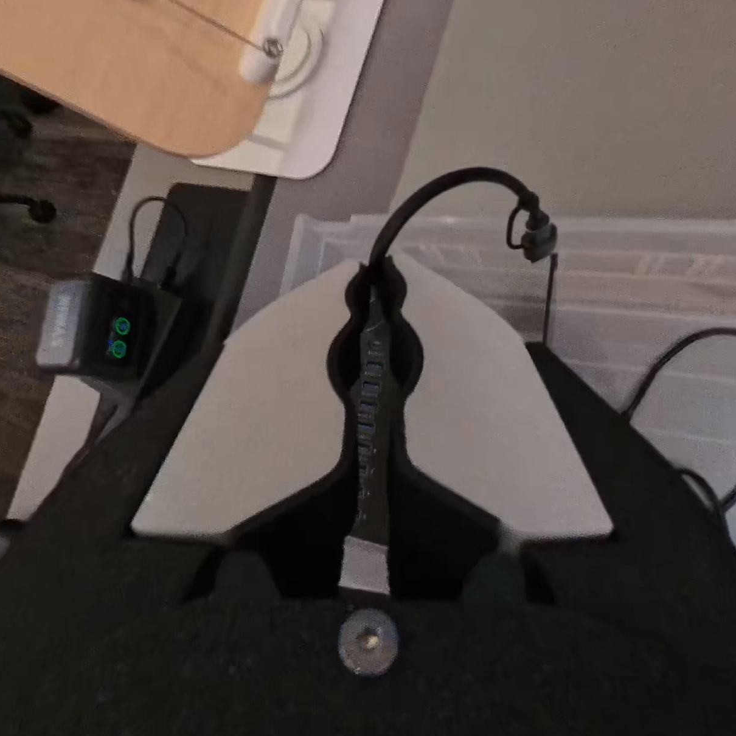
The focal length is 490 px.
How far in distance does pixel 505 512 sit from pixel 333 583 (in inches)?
10.57

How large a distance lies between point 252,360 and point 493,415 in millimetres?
44

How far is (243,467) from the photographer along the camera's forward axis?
7.4 cm

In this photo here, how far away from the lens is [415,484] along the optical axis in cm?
7.2

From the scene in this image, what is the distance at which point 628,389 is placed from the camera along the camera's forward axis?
0.301m

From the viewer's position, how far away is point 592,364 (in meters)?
0.309

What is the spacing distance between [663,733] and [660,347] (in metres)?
0.295

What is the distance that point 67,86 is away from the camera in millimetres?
227

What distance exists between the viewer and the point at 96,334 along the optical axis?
1.193 ft

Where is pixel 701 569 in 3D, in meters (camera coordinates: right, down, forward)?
(0.040, 0.023, 0.062)

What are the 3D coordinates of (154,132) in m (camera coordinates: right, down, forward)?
(-0.117, -0.130, 0.253)

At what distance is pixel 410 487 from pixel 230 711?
33 millimetres

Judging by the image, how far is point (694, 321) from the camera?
291 mm

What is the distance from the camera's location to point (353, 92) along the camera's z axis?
1.280 feet

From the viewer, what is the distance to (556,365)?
90mm

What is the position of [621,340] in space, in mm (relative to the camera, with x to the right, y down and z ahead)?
(159, -20, 304)
